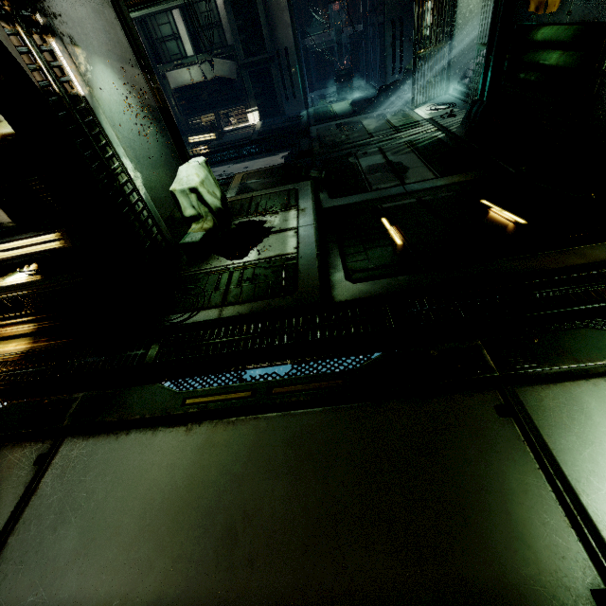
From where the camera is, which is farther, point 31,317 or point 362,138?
point 362,138

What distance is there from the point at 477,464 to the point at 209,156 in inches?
520

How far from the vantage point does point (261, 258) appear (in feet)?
13.4

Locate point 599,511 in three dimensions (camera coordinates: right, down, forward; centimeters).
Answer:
(157, 110, 160)

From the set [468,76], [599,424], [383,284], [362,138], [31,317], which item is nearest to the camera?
[599,424]

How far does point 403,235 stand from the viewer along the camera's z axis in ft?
14.1

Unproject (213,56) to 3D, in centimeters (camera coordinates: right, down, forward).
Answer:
(-377, -1040, 1277)

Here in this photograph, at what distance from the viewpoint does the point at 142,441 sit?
7.99 feet

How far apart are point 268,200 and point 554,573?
17.9 feet

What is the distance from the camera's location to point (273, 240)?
4367 millimetres

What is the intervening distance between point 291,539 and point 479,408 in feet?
4.88

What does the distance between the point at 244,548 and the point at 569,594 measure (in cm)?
163

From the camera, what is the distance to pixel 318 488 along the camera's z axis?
194 centimetres

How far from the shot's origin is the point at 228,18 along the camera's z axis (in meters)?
11.9

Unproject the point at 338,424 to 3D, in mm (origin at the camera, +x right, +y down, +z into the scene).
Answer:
(260, 892, 2221)

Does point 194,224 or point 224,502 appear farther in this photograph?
point 194,224

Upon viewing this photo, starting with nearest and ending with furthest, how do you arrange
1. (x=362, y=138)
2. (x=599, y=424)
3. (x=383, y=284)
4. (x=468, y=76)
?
1. (x=599, y=424)
2. (x=383, y=284)
3. (x=362, y=138)
4. (x=468, y=76)

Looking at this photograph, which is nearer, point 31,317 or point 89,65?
point 89,65

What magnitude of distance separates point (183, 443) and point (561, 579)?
2.36m

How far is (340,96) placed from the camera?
14.7 metres

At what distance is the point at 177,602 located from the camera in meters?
1.67

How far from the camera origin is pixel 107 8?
3.97 meters

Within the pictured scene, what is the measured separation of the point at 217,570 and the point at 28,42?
14.7 feet
